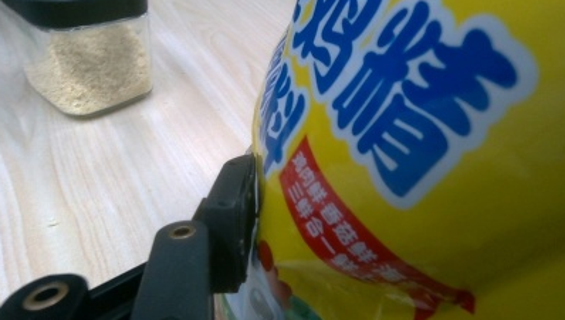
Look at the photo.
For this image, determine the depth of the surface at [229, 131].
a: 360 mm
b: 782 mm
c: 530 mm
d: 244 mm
d: 244 mm
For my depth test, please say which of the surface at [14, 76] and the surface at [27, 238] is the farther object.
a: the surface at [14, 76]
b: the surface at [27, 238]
a: the surface at [14, 76]
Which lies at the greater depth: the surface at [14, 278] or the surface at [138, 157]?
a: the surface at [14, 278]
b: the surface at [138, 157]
b: the surface at [138, 157]
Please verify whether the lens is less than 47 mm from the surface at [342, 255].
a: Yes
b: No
b: No
